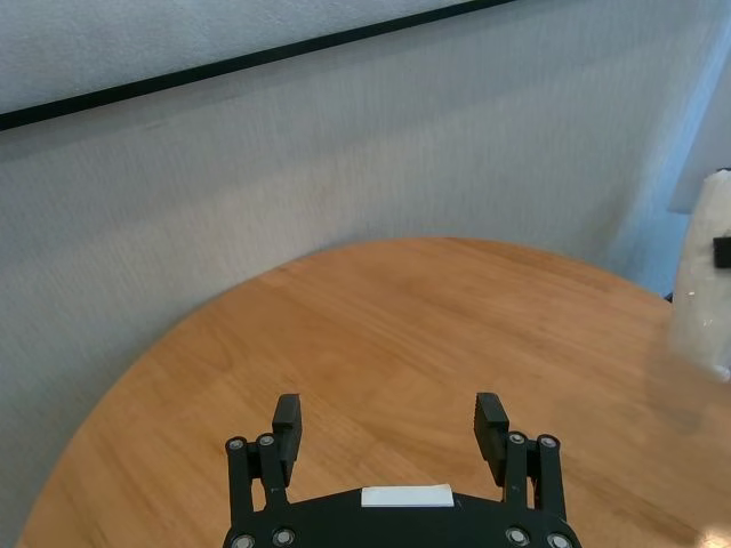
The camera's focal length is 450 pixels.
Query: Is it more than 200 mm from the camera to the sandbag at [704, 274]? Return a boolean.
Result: True
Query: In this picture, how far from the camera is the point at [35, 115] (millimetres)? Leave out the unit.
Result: 350
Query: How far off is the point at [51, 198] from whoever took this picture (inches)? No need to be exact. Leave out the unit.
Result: 16
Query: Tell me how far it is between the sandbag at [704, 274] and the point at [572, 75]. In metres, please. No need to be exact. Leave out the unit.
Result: 0.57
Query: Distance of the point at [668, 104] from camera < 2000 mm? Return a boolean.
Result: True
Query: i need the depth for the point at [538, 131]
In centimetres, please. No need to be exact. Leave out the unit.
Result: 73
